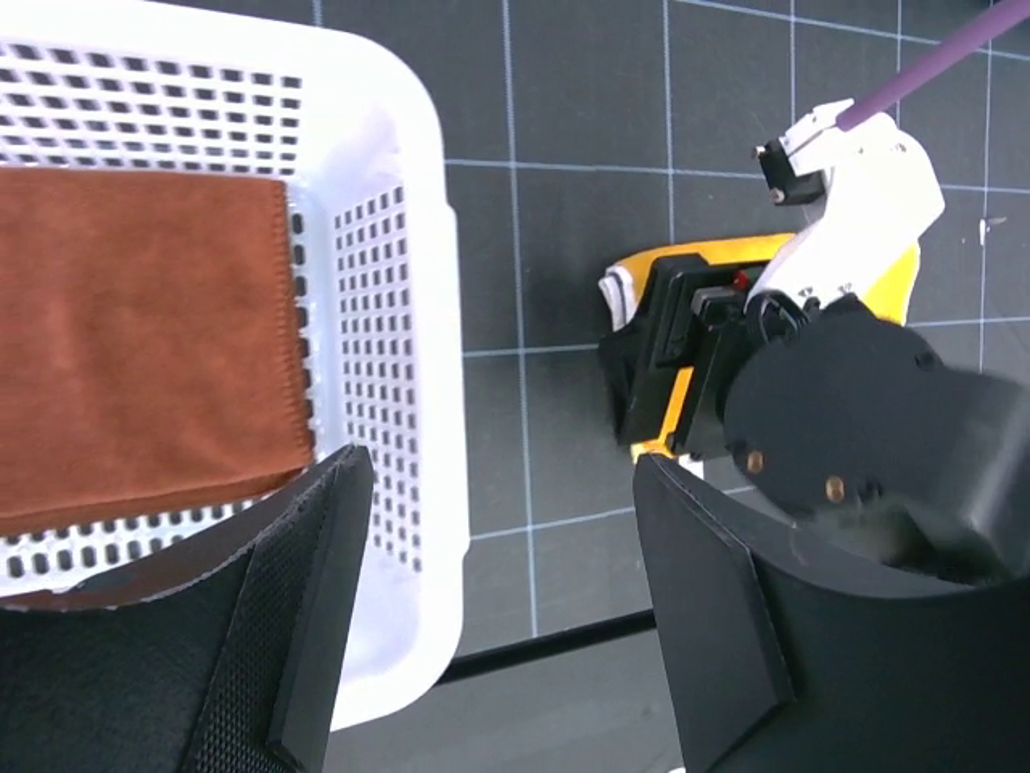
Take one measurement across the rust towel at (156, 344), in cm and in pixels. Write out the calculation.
True span ≈ 15.4 cm
Opposite edges: (156, 174), (156, 511)
Span in pixels = 511 - 174 = 337 px
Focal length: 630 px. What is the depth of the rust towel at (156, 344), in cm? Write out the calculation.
Distance = focal length · true span / span in pixels = 630 · 15.4 / 337 = 28.8 cm
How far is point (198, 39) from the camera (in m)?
0.209
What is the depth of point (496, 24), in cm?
35.6
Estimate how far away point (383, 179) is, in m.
0.260
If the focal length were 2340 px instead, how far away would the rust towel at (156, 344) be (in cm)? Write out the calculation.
Distance = focal length · true span / span in pixels = 2340 · 15.4 / 337 = 106.9 cm
